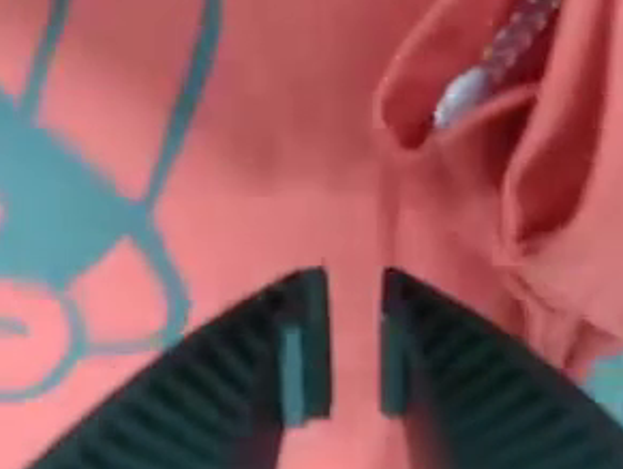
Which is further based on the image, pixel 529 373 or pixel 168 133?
pixel 168 133

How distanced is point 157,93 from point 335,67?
27mm

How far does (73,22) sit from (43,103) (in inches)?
0.56

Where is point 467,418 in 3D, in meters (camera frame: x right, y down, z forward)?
(0.016, 0.019, 0.103)

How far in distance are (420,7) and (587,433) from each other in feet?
0.214

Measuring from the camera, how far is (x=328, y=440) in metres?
0.167

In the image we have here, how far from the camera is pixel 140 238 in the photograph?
15.7 centimetres

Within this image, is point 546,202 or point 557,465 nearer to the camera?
point 557,465

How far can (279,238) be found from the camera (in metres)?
0.156

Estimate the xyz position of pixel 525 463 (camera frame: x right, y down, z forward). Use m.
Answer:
(0.020, 0.022, 0.095)

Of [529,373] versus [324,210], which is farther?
[324,210]

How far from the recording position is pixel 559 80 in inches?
5.19

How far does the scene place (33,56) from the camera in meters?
0.142

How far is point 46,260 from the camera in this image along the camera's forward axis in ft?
0.523

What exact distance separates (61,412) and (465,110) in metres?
0.085

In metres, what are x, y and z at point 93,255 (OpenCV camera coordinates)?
(-0.035, 0.003, 0.159)

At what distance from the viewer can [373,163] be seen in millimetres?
150

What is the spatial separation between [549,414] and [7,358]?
10.0cm

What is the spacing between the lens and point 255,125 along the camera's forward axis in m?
0.148

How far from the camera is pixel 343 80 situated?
14.3 centimetres
